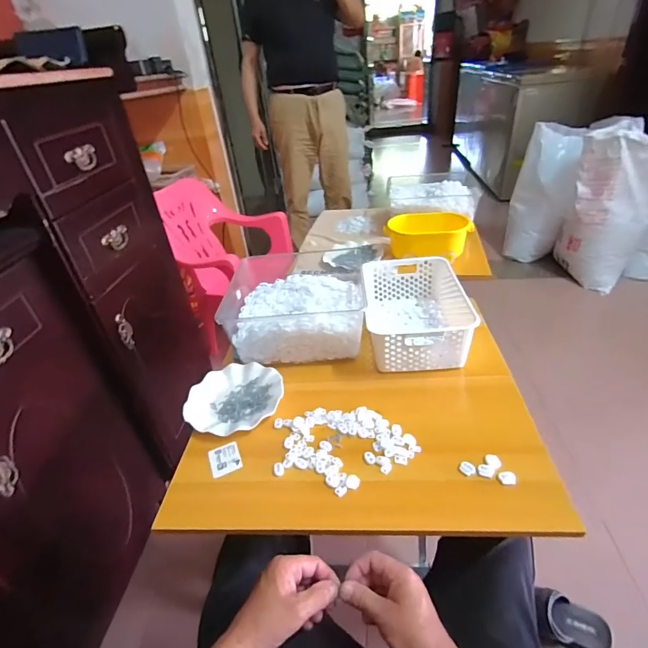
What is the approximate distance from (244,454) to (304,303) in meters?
0.354

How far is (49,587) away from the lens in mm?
746

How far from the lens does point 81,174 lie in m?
0.785

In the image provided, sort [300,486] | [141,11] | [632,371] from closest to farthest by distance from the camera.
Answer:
[300,486], [632,371], [141,11]

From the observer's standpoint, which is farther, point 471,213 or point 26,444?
point 471,213

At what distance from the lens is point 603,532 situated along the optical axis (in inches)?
37.97

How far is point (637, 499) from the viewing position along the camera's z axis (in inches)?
37.40

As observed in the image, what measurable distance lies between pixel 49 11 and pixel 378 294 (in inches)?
70.92

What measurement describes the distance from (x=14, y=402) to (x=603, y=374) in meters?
1.539

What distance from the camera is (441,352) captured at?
0.748m

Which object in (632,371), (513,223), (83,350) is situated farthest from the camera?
(513,223)

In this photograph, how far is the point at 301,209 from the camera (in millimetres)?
2119

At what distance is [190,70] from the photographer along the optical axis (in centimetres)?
162.1

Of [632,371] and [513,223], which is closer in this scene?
[632,371]

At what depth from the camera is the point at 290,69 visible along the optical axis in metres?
1.907

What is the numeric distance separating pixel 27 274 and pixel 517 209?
7.183 feet

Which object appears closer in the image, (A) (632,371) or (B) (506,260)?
(A) (632,371)

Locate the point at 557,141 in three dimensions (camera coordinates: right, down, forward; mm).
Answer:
(1138, -889, 1903)

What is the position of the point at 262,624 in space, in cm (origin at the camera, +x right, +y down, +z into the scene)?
(-6.5, 31.5, 40.9)

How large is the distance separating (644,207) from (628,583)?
4.870 feet

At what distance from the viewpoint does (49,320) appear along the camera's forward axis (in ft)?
2.387

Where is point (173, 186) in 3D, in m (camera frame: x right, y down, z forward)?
(-0.627, -0.571, 1.623)

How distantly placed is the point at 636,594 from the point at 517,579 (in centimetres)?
57.6
